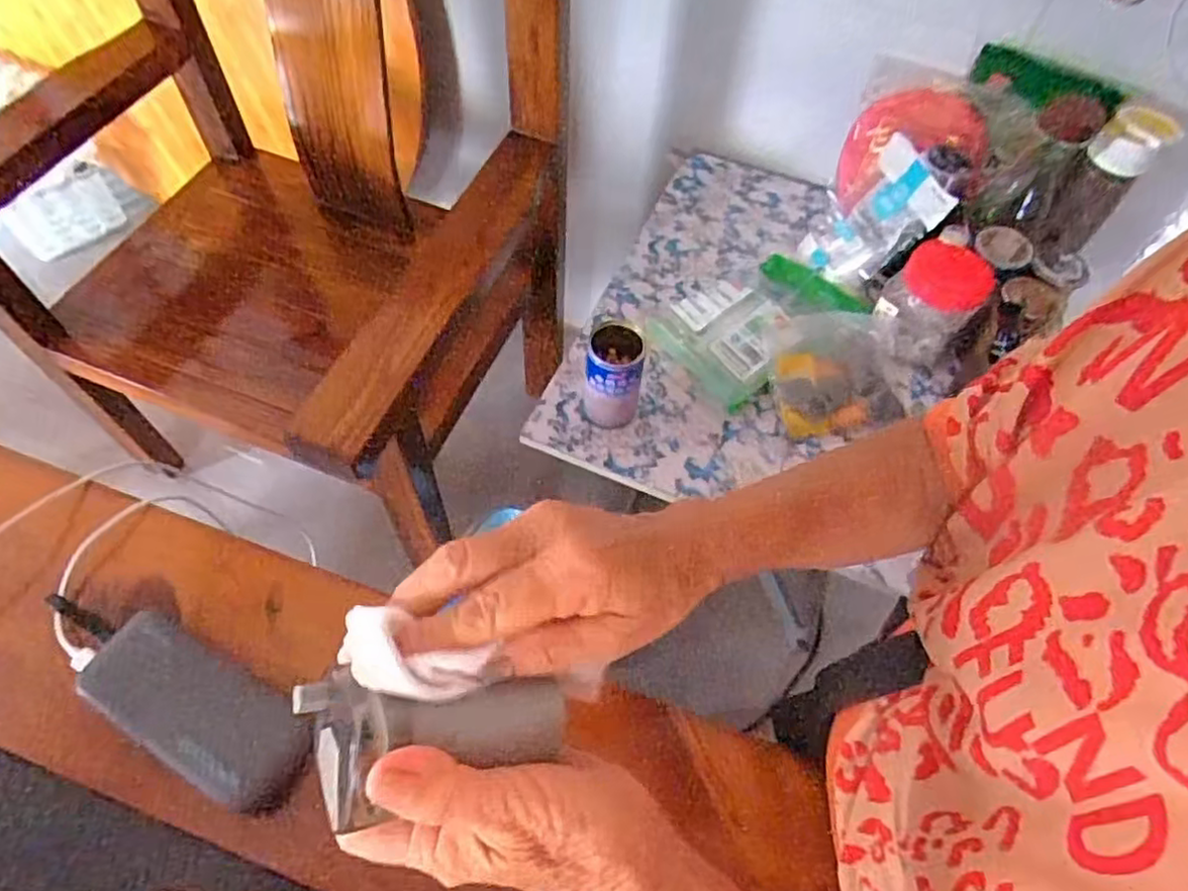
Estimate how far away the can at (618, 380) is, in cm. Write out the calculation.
Edges: (617, 320), (607, 428)
Real span ≈ 12.3 cm
Apparent span = √((617 − 607)² + (428 − 320)²) = 108 px
Focal length ≈ 700 px
Distance from the camera = focal length × real span / apparent span = 700 × 12.3 / 108 = 79.7 cm
